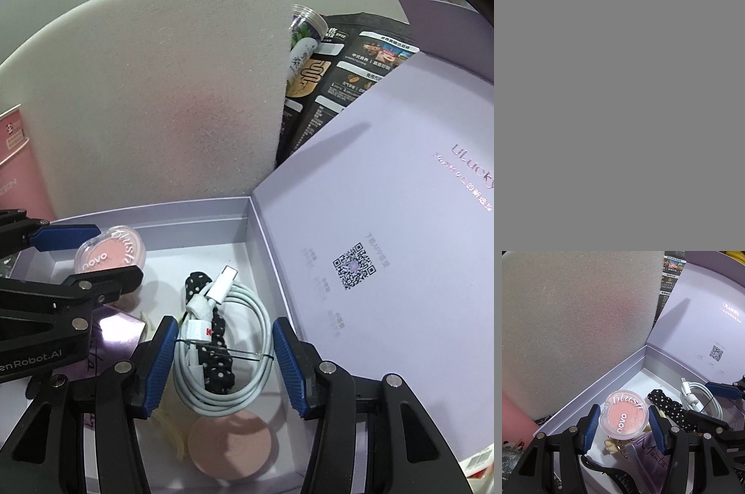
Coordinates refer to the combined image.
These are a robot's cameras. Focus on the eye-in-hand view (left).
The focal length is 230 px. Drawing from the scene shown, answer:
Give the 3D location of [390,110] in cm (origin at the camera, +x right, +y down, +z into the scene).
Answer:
(10.1, -9.5, 11.9)

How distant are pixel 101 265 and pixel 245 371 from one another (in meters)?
0.129

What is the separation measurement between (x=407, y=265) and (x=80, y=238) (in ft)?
0.672

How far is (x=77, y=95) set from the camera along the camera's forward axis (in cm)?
12.4

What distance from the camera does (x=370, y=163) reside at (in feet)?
0.400

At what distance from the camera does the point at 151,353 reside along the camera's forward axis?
0.080 meters

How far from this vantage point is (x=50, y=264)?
0.616 feet

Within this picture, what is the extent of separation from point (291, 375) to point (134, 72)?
204mm

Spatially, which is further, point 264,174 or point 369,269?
point 264,174

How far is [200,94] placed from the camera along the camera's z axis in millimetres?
137

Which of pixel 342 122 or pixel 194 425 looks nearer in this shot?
pixel 194 425

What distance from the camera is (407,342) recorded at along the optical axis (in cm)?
7.7

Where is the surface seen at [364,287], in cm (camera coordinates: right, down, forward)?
(5.7, 1.9, 10.3)

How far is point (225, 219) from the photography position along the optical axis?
0.214m

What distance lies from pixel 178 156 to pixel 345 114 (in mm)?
137

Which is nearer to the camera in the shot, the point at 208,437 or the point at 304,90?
the point at 208,437

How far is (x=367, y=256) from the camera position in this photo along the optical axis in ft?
0.350
